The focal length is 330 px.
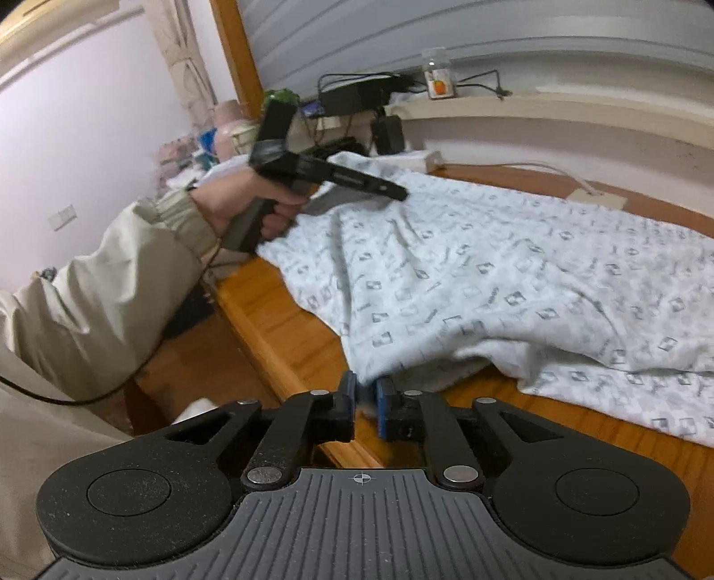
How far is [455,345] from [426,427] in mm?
73

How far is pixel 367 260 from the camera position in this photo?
0.856 ft

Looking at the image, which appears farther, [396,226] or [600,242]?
[396,226]

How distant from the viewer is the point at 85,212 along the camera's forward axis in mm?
1222

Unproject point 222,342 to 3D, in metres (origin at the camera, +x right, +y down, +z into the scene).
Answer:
(-0.705, 0.217, 1.529)

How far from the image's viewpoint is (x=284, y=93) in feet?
2.16

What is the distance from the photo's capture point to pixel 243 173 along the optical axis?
33.4 centimetres

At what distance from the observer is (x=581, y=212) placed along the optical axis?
268 millimetres

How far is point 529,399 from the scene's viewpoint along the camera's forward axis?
0.500 ft

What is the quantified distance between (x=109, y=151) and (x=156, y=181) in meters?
0.33

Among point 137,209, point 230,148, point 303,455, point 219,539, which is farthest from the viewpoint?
point 230,148

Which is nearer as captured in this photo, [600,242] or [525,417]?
[525,417]

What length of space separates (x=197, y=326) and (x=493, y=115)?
1795 mm

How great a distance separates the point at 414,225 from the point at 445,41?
1.365 feet

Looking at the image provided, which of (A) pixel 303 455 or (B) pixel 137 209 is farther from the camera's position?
(B) pixel 137 209

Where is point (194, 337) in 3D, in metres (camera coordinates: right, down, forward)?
(-0.941, 0.209, 1.649)

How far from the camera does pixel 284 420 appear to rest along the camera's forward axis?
7.8 centimetres

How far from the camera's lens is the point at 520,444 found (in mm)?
64

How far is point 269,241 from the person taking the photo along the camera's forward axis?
37.1 centimetres

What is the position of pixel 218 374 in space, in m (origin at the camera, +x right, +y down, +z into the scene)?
(-0.651, 0.333, 1.350)

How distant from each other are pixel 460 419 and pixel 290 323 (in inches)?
7.44

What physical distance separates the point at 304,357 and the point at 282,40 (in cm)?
101.4

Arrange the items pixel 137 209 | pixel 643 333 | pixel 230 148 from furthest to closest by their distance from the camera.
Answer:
pixel 230 148
pixel 137 209
pixel 643 333
